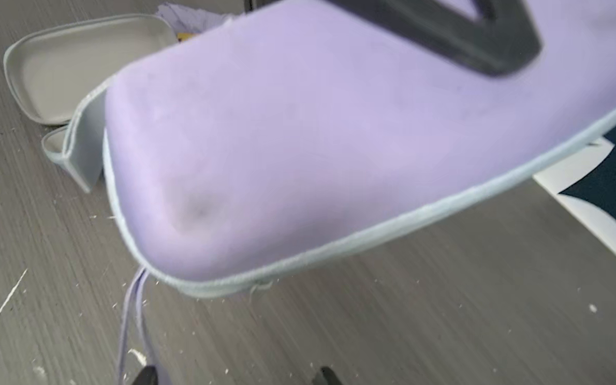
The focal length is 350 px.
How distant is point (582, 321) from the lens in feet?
1.320

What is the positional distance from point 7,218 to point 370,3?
312 millimetres

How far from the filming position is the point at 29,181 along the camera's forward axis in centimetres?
27.2

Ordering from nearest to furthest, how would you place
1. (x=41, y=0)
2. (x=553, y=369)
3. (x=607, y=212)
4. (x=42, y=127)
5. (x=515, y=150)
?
(x=515, y=150), (x=42, y=127), (x=553, y=369), (x=41, y=0), (x=607, y=212)

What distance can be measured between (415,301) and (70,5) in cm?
52.9

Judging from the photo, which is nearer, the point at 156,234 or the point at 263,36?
the point at 156,234

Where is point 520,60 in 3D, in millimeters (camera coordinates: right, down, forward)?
(58, -35, 109)

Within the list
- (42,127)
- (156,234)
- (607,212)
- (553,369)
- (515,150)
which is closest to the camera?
(156,234)

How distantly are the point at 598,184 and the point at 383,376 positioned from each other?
0.407 metres

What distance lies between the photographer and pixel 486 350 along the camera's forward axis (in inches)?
13.57

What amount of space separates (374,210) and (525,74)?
5.7cm

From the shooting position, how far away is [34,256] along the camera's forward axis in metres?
0.245

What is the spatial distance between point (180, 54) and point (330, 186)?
2.53 inches

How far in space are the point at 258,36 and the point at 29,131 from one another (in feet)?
1.033

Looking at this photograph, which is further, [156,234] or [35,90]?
[35,90]

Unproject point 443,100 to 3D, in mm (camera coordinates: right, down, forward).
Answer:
(37, -25, 107)

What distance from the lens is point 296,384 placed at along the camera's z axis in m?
0.269

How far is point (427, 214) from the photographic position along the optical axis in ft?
0.357

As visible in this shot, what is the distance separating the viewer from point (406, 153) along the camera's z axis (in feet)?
0.335

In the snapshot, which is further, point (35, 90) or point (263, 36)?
point (35, 90)

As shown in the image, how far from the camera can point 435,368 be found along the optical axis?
0.318 metres

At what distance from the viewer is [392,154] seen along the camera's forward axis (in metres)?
0.101

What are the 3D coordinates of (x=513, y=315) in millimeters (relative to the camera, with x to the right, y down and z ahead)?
(193, 110, 377)
